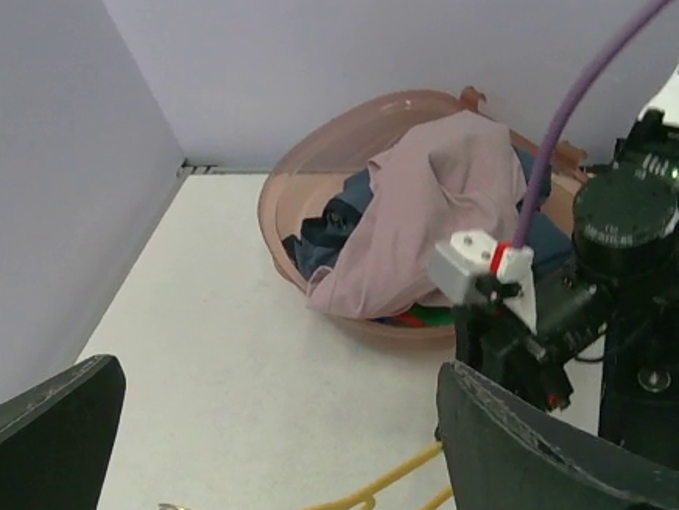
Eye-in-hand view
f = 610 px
> Of the spot at pixel (292, 431) and the spot at pixel (239, 147), which sits deeper in the scene?
the spot at pixel (239, 147)
> Give me the range from the camera to the spot at pixel (78, 36).
around 35 inches
> the camera and the spot at pixel (443, 125) more than 20 inches apart? Return a boolean.
true
> Please report the distance between the lens and the spot at pixel (480, 297).
around 15 inches
